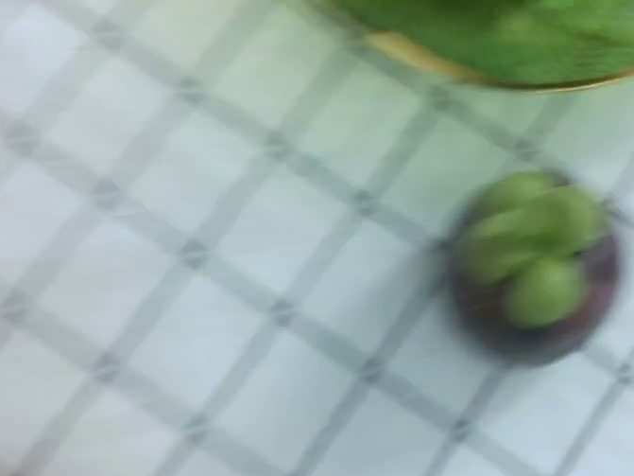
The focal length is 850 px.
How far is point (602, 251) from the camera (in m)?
0.270
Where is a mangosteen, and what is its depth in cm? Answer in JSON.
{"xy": [533, 266], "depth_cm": 26.0}
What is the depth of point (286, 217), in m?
0.325
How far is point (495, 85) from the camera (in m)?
0.319
